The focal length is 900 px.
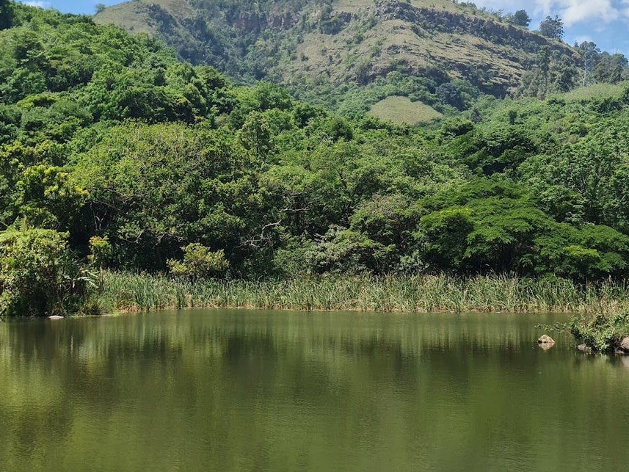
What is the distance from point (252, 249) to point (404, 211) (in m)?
6.78

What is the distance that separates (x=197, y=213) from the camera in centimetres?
3797

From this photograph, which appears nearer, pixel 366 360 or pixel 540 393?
pixel 540 393

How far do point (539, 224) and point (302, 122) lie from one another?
23.6 meters

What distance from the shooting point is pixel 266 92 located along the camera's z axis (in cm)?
6151

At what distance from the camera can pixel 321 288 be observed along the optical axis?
108 ft

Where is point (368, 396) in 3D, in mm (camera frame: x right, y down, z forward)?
(776, 2378, 13839)

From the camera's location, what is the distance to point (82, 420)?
1118cm

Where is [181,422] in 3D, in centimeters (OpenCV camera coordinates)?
(-167, 231, 1131)

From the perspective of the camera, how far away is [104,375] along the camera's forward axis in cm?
1503

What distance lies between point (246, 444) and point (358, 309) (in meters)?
21.5

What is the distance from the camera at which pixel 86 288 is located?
27333 millimetres

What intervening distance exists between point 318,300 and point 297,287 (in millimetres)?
1667

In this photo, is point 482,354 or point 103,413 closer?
point 103,413

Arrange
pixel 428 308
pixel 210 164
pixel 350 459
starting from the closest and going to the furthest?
pixel 350 459 → pixel 428 308 → pixel 210 164

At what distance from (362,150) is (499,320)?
18205 mm

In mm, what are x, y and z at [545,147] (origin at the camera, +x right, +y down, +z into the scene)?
(12993, -5095, 52001)

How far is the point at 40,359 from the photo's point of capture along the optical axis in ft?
55.6

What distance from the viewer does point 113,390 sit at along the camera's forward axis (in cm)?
1355

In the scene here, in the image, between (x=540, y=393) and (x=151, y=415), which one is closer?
(x=151, y=415)

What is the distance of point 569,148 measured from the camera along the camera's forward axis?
46048mm

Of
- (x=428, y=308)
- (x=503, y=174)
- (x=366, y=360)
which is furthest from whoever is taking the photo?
(x=503, y=174)

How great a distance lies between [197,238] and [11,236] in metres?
12.8
